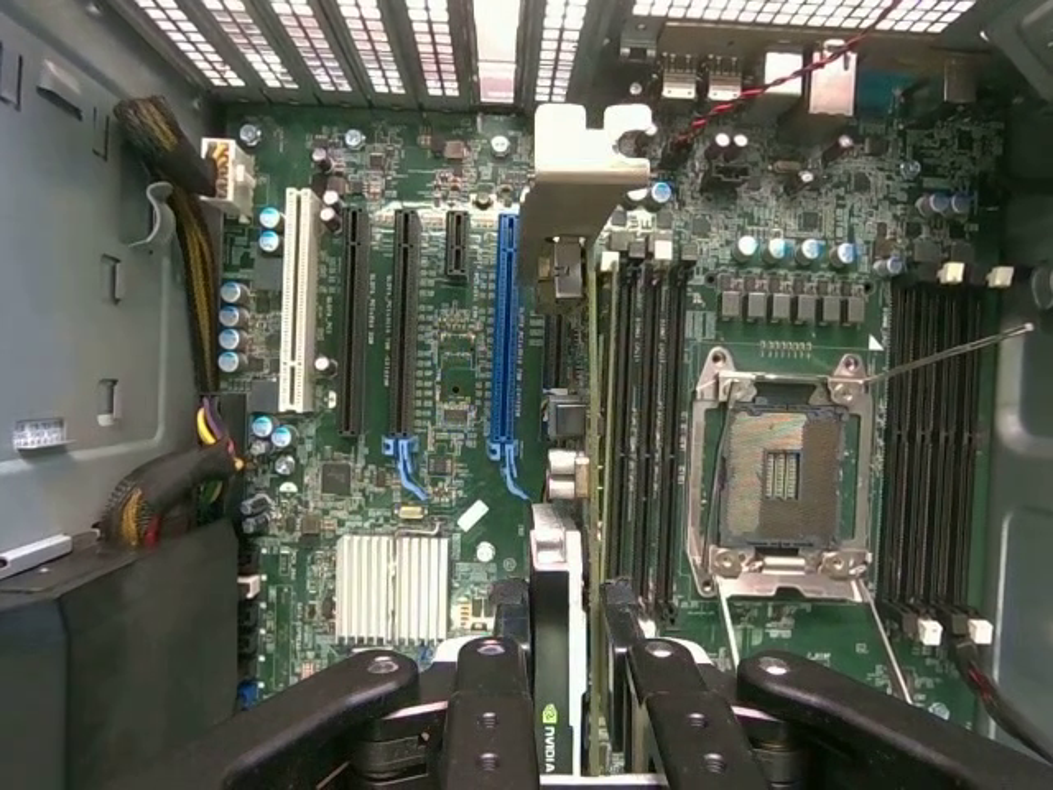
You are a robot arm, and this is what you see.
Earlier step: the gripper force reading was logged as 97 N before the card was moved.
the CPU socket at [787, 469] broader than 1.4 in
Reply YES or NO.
YES
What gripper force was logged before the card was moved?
The logged gripper force was 97 N.
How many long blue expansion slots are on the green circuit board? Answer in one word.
One
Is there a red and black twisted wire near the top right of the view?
Yes, there is.
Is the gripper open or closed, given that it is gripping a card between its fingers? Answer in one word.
Closed
